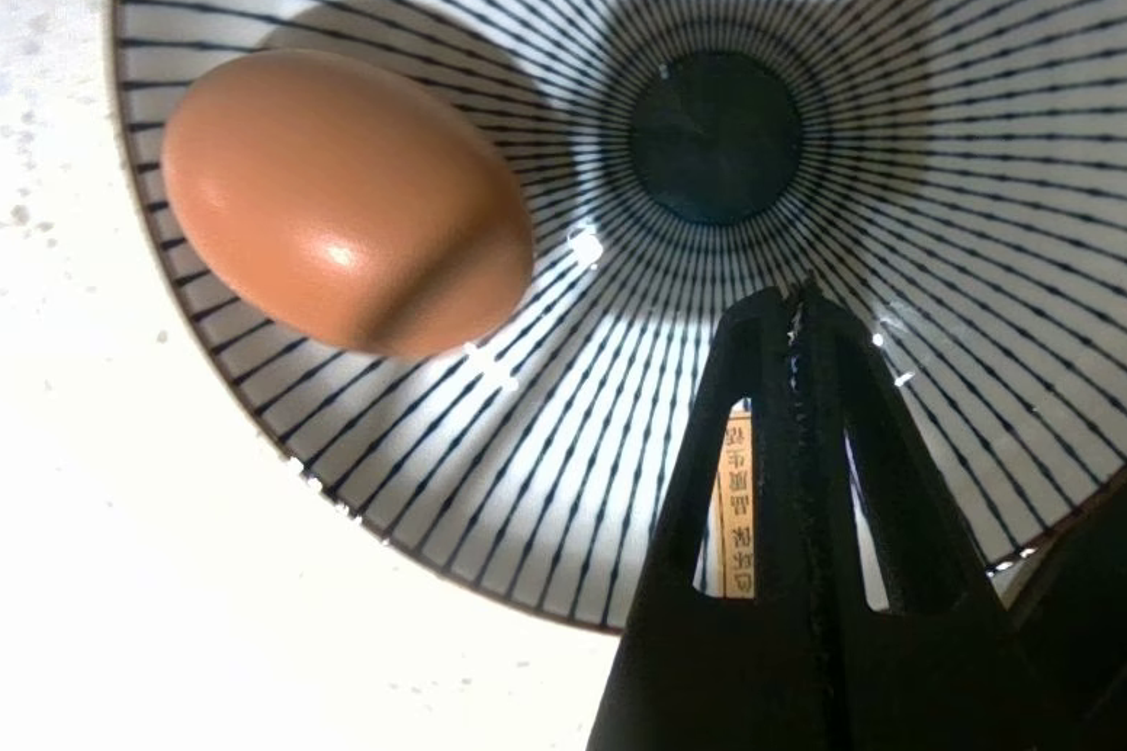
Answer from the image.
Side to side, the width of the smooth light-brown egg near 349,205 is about 0.057 metres.
